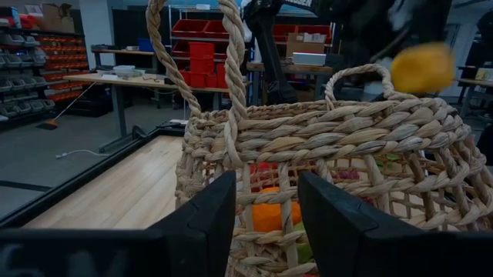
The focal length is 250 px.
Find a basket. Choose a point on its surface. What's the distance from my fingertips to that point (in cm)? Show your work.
Where the fingertips would meet: at (271, 184), depth ~ 11.0 cm
Basket: at (329, 137), depth ~ 15.0 cm
Ahead = object depth - fingertip depth = 15.0 - 11.0 = 4.0 cm
Right of the fingertips ~ 3.8 cm
Down from the fingertips ~ -2.1 cm
Straight-line distance = sqrt(ahead**2 + right**2 + down**2) = sqrt(4.0**2 + 3.8**2 + (-2.1)**2) = 5.9 cm
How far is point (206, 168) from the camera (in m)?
0.18
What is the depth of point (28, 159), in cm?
242.8
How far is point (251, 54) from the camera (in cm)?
215.8
